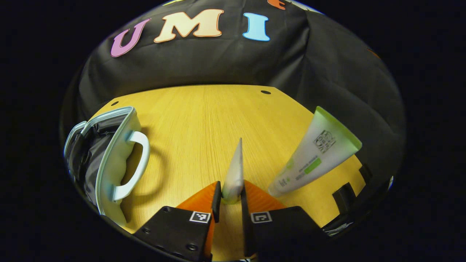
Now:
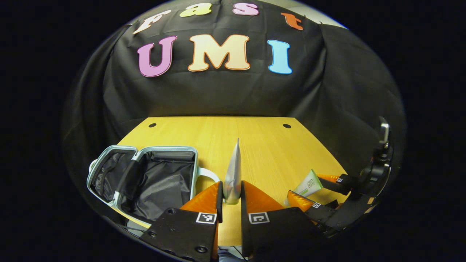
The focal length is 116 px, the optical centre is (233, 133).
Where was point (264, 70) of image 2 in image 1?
[237, 37]
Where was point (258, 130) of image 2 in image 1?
[229, 96]
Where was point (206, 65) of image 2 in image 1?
[172, 35]
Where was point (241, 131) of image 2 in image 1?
[208, 98]
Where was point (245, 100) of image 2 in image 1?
[215, 67]
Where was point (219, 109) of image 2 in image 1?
[185, 79]
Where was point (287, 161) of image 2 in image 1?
[267, 127]
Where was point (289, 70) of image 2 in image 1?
[267, 38]
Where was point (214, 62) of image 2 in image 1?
[182, 32]
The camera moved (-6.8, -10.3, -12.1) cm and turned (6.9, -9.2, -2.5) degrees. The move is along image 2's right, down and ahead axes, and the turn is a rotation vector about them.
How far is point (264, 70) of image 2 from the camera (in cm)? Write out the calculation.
In image 1: (237, 37)
Lens distortion: too large to triangulate
Depth ≈ 57.4 cm
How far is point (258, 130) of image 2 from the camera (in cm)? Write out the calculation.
In image 1: (229, 96)
Lens distortion: too large to triangulate
Depth ≈ 61.5 cm
